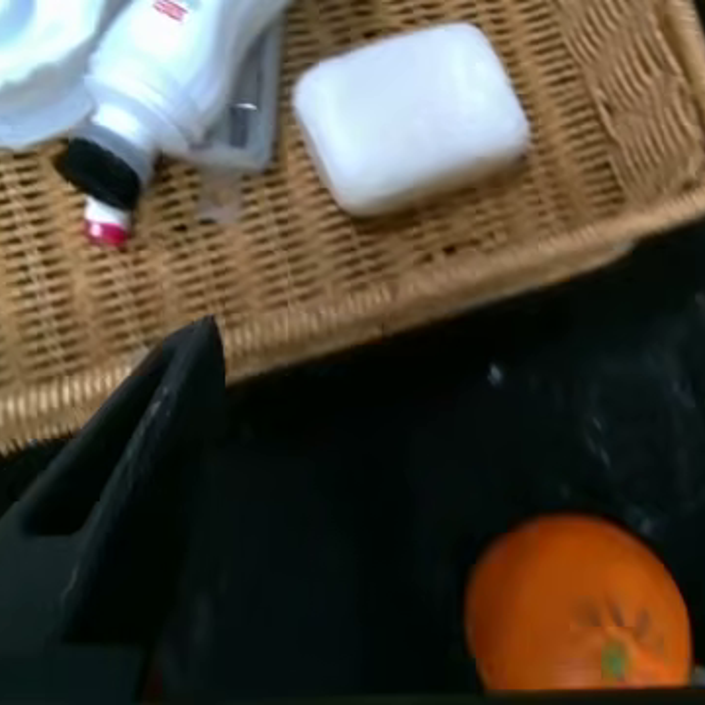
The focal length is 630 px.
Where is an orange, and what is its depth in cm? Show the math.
Location: (576, 610)
Edge pixels: (466, 605), (681, 599)
Apparent size = sqrt((681 - 466)^2 + (605 - 599)^2) = 215 px
Actual size ≈ 6.8 cm
Depth = focal length * actual size / apparent size = 630 * 6.8 / 215 = 19.9 cm
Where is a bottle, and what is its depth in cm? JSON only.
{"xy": [167, 59], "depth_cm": 19.5}
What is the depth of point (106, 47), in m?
0.196
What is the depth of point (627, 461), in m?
0.269
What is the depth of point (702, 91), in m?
0.227
